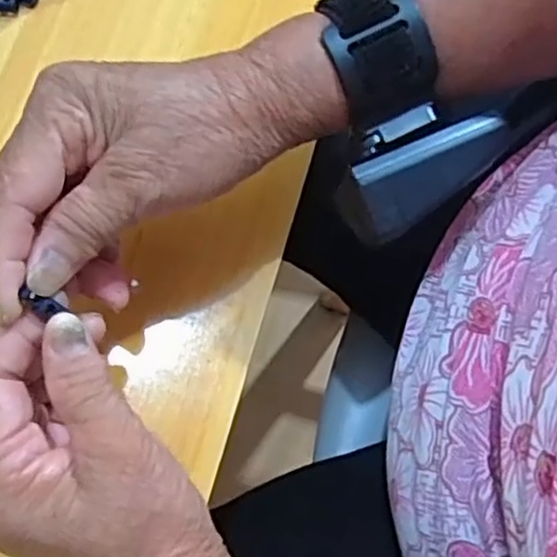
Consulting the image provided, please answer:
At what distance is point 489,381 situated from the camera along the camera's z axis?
276mm

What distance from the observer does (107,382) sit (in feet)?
0.82

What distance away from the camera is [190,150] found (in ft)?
0.83

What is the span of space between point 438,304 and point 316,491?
12.3 cm

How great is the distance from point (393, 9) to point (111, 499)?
20.0 cm

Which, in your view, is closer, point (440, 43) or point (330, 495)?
point (440, 43)

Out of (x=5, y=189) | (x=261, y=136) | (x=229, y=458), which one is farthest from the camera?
(x=229, y=458)

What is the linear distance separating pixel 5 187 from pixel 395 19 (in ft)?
0.50

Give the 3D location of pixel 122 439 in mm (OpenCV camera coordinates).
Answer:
(-54, 56, 239)

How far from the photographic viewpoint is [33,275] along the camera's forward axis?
0.813 feet

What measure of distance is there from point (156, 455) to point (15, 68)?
0.732ft

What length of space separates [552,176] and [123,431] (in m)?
0.21

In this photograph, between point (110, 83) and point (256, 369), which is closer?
point (110, 83)

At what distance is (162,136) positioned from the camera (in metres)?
0.25

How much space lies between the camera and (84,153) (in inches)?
9.81

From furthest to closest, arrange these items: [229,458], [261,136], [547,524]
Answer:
[229,458] > [261,136] > [547,524]

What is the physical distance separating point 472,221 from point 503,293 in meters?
0.06

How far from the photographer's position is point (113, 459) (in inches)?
9.25

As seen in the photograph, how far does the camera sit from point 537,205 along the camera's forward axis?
302 mm

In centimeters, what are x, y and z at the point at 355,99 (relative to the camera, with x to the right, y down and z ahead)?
(2.8, -6.7, 27.3)

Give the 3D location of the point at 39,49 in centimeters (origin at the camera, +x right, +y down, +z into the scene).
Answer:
(-12.4, -11.8, 35.9)

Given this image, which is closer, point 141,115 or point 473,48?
point 141,115

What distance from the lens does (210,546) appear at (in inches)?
9.83
